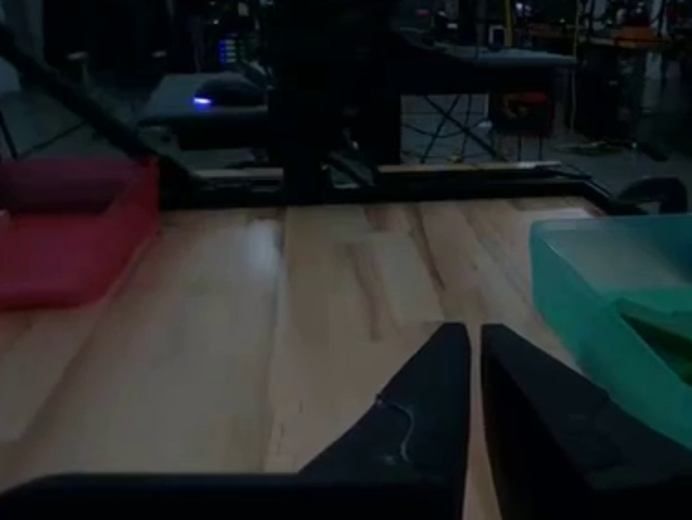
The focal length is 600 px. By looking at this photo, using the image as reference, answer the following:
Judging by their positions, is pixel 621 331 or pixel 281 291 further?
pixel 281 291

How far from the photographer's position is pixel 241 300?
0.52 m

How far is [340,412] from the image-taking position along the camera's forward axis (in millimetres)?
373

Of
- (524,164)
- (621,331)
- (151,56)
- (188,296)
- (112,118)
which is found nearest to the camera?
(621,331)

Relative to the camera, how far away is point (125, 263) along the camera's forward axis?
59.9 cm

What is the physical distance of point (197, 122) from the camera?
3.213ft

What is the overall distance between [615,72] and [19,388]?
5.11 meters

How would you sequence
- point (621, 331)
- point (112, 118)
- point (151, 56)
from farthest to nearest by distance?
point (151, 56)
point (112, 118)
point (621, 331)

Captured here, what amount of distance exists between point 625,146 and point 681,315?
14.778 feet

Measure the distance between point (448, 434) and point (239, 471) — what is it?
289mm

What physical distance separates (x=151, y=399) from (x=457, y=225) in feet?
1.30

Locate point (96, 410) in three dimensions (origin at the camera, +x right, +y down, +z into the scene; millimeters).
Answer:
(-152, 93, 389)

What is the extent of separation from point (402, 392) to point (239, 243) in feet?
1.90

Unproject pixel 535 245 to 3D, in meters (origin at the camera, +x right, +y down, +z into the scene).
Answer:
(0.156, -0.012, 0.474)

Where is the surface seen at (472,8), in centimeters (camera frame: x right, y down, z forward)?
(23.7, -47.1, 108.0)

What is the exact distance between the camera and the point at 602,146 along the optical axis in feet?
14.35

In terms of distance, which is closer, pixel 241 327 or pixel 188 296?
pixel 241 327

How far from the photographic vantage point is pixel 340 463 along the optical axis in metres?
0.06

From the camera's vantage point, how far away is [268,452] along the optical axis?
34.3 cm

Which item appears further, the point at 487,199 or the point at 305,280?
the point at 487,199

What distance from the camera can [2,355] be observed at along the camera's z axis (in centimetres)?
45.6

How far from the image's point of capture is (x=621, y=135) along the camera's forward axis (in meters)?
4.53

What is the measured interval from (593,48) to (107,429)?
529.5 cm
